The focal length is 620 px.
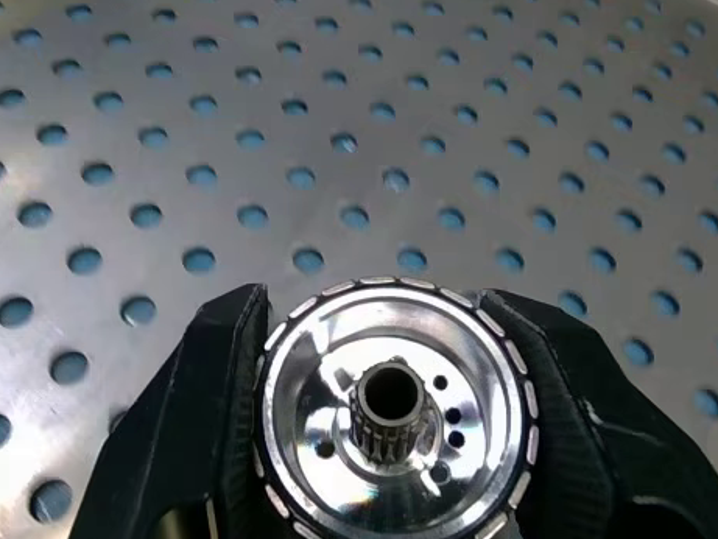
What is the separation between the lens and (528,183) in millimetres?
152

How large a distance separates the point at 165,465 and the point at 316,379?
28mm

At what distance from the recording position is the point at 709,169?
0.546 feet

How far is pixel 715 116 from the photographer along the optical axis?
17.8 centimetres

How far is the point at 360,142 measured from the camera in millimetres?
148

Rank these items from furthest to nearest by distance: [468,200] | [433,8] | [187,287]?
[433,8]
[468,200]
[187,287]

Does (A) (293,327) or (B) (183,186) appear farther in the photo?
(B) (183,186)

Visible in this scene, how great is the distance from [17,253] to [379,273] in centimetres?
7.4

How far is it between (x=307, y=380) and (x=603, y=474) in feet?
0.126

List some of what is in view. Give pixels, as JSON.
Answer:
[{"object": "metal roller", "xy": [396, 419]}]

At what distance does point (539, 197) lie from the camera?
0.150 meters

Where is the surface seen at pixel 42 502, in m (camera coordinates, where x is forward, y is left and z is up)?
(0.096, 0.051, -0.038)

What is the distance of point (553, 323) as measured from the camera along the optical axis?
8.8cm

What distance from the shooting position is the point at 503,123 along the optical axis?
16.0 centimetres

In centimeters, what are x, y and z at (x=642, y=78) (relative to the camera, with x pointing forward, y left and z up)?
(18.1, -8.2, 5.5)

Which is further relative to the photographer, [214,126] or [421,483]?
[214,126]

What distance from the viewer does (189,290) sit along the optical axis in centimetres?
12.0

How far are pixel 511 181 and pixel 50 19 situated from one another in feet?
0.412
